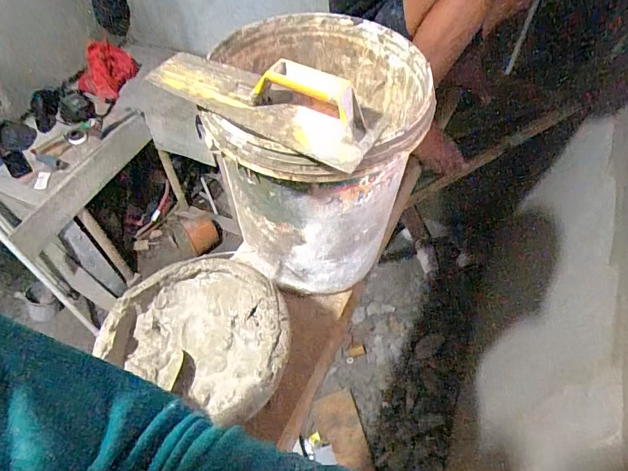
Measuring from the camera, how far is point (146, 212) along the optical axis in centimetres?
242.0

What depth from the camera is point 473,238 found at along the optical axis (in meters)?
2.154

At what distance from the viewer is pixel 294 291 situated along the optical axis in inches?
30.16

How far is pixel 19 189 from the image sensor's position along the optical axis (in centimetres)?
175.9

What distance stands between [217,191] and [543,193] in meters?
1.684

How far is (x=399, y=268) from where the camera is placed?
241.8cm

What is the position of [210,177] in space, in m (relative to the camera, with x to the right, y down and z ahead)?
(-0.588, -0.327, 2.388)

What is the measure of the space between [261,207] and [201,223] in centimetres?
201.2

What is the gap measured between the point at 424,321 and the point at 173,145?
5.132 feet

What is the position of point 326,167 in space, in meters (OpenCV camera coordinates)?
(0.014, -0.075, 0.461)

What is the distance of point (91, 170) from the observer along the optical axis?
1.880 metres

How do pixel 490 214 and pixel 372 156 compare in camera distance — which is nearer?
pixel 372 156

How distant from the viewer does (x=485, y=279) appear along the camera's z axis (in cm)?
219.0

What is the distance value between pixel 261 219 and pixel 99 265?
5.684 feet

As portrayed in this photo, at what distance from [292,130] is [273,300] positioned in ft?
0.796

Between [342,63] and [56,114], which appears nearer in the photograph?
[342,63]

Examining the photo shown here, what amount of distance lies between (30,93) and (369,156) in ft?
6.272

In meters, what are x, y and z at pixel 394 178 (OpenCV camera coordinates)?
(0.110, -0.078, 0.574)

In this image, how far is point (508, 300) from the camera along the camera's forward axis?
80.41 inches

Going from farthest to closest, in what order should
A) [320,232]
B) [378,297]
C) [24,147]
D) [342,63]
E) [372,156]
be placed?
[378,297] → [24,147] → [342,63] → [320,232] → [372,156]

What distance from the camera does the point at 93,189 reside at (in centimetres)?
189.5

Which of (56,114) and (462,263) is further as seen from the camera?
(462,263)

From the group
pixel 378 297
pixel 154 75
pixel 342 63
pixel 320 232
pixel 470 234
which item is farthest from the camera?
pixel 378 297
